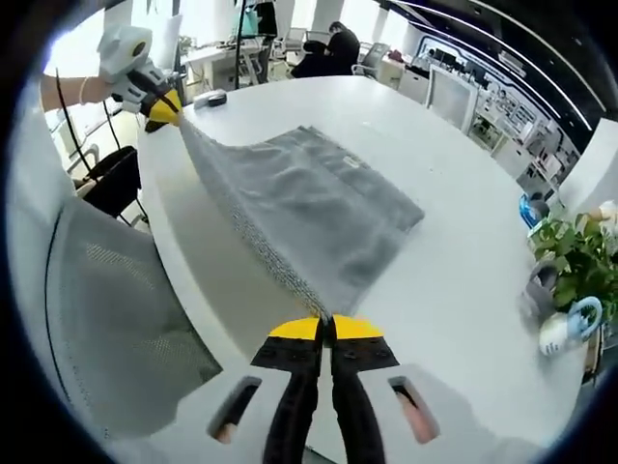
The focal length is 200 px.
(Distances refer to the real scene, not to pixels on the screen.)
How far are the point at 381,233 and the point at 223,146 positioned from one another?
35.7cm

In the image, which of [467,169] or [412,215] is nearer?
[412,215]

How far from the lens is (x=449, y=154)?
0.55 meters

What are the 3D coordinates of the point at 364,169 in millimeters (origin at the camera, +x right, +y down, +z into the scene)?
(88, -114, 393)

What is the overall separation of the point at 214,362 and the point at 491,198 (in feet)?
2.50

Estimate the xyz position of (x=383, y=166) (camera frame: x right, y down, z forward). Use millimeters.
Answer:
(138, -130, 419)

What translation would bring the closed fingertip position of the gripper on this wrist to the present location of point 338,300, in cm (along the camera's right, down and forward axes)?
(1.1, 3.5, 11.1)

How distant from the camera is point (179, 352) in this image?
16.2 centimetres

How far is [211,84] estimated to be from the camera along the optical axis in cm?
201.1

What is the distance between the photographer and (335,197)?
332mm

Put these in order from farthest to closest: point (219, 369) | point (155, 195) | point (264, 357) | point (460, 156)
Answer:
point (460, 156) > point (155, 195) > point (219, 369) > point (264, 357)

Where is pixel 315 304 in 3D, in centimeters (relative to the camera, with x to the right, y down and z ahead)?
(-0.3, 4.7, 11.6)

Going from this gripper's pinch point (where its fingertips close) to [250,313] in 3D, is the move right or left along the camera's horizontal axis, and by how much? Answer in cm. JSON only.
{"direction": "left", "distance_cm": 9.4}

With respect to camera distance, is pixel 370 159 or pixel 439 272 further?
pixel 370 159

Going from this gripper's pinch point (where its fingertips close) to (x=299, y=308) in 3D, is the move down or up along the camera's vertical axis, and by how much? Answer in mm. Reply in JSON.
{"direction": "down", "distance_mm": 44}

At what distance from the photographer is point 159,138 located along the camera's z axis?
378 millimetres

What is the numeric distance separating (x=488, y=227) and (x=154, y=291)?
671 mm

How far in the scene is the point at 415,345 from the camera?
0.22 m

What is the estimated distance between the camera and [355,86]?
2.562 ft

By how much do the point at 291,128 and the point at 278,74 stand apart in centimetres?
329.6

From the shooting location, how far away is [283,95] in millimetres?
586

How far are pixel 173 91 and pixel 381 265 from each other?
0.40 meters

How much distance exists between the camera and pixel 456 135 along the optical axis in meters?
0.69

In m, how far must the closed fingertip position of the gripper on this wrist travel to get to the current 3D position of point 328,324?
0.02

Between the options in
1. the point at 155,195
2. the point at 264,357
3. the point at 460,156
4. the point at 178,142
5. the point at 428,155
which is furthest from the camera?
the point at 460,156

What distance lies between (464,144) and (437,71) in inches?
23.32

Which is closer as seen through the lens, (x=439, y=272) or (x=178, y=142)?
(x=439, y=272)
